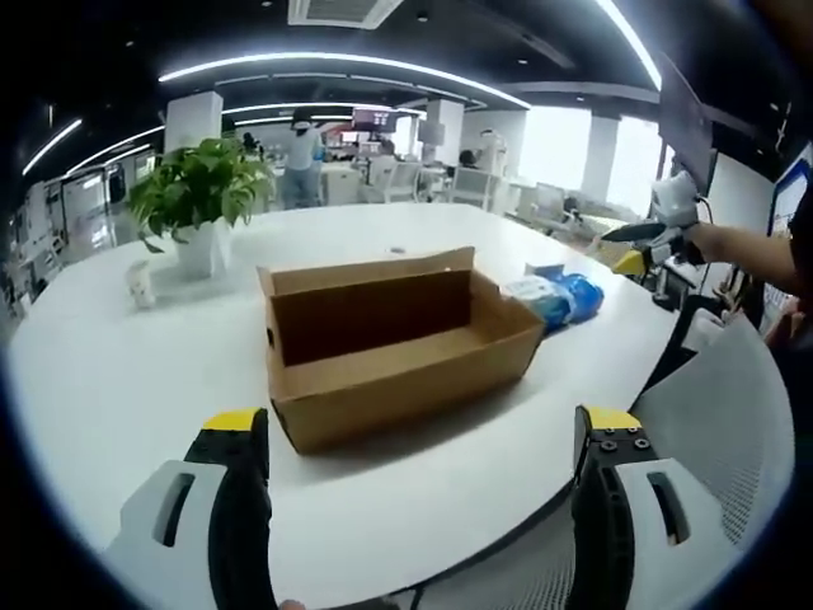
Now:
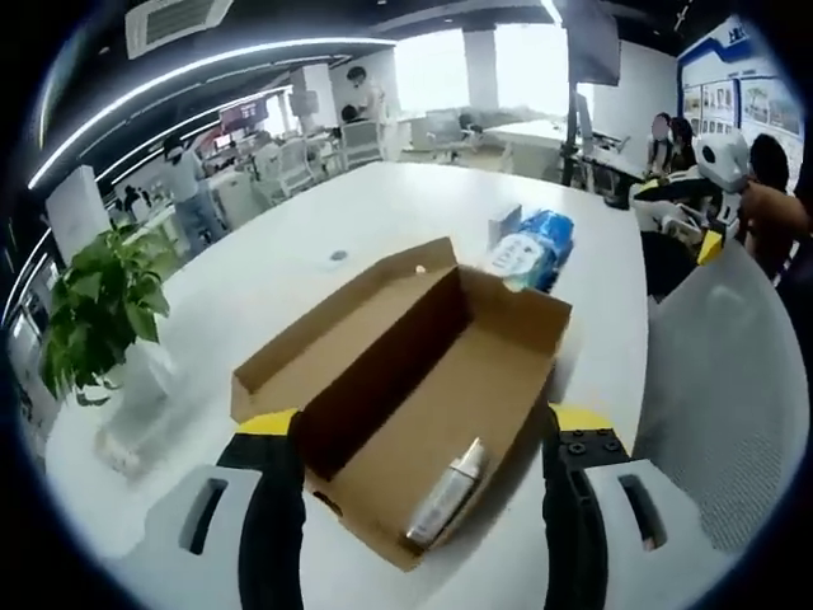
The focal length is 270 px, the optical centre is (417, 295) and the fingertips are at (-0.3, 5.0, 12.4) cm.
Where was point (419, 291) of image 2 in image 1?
[426, 272]
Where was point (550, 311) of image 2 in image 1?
[523, 319]
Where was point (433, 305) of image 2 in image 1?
[432, 289]
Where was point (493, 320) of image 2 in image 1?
[481, 325]
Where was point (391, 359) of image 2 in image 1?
[384, 305]
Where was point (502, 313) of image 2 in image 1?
[492, 320]
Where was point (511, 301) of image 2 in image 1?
[500, 309]
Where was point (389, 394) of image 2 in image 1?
[369, 335]
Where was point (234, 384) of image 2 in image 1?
[266, 277]
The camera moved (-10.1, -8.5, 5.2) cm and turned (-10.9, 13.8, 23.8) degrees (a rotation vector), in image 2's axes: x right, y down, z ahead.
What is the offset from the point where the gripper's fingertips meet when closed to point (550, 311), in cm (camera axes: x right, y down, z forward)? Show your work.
In image 1: (523, 319)
Lens distortion: small
With the camera's turn undone = (523, 319) rotated by (10.9, -13.8, -23.8) degrees = (446, 239)
Parallax in x = 446 − 550 = -104 px
Pixels from centre = 446 − 417 = 29 px
Depth = (focal length × move right − pixels from centre × move ahead) / parallax = (270 × (-10.1) − 29 × 5.2) / (-104) = (-2727 − 150.8) / (-104) = -2877.8 / (-104) = 27.7 cm
Right of the camera ≈ 15.0 cm
Down from the camera ≈ 1.8 cm
From the fingertips = (right, down, depth) − fingertips = (15.0, 1.8, 27.7) − (-0.3, 5.0, 12.4) = (15.3, -3.2, 15.3) cm
If I closed now, would that point be between the fingertips? no
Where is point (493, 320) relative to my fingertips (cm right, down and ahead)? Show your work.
In image 1: (481, 325)
Lens distortion: small
With the camera's turn undone = (481, 325) rotated by (10.9, -13.8, -23.8) degrees = (413, 260)
Parallax in x = 413 − 493 = -80 px
Pixels from centre = 413 − 417 = -4 px
Depth = (focal length × move right − pixels from centre × move ahead) / parallax = (270 × (-10.1) − (-4) × 5.2) / (-80) = (-2727 − (-20.8)) / (-80) = -2706.2 / (-80) = 33.8 cm
Right of the camera ≈ 9.9 cm
Down from the camera ≈ 3.3 cm
From the fingertips = (right, down, depth) − fingertips = (9.9, 3.3, 33.8) − (-0.3, 5.0, 12.4) = (10.2, -1.7, 21.4) cm
If I closed now, would that point be between the fingertips? no
